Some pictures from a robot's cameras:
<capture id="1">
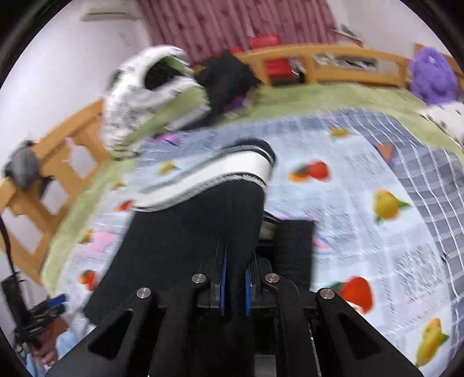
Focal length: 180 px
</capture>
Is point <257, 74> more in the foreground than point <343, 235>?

no

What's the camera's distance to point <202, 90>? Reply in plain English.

The depth of point <202, 90> is 0.624 metres.

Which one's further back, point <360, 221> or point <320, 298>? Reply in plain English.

Between point <360, 221> and point <320, 298>, the more distant from the lens is point <360, 221>.

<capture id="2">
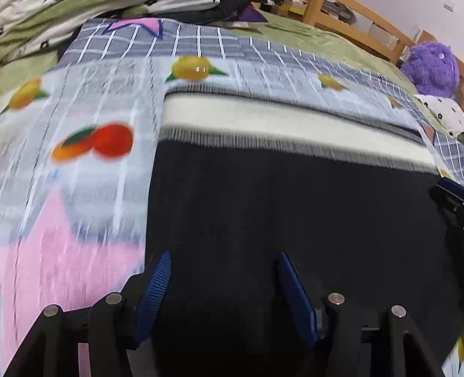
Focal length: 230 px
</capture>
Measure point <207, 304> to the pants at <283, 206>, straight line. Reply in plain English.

The distance of point <207, 304> from the pants at <283, 206> is about 0.070 metres.

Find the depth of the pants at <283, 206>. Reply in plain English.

The distance between the lens and the pants at <283, 206> is 0.132 metres.

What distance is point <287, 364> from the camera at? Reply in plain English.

As far as I can tell, point <287, 364> is 0.087 metres from the camera.

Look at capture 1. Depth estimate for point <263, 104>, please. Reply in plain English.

From where the picture was taken, point <263, 104> is about 0.708 metres away.

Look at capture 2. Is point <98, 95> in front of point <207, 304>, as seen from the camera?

no

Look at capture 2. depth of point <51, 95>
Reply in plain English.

Looking through the camera, point <51, 95> is about 0.202 metres away.

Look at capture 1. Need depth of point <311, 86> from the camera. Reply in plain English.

The z-distance from the camera to point <311, 86> is 0.728 metres.

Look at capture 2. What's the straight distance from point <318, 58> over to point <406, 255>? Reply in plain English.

The straight-line distance between point <318, 58> and point <406, 255> is 0.507 metres.

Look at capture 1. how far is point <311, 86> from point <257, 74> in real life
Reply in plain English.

Point <257, 74> and point <311, 86> sit about 0.298 metres from each other.

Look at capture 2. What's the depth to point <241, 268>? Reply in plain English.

The camera is separated from point <241, 268> by 0.112 metres.

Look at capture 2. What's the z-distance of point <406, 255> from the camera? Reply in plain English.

The distance from the camera to point <406, 255> is 0.126 metres.

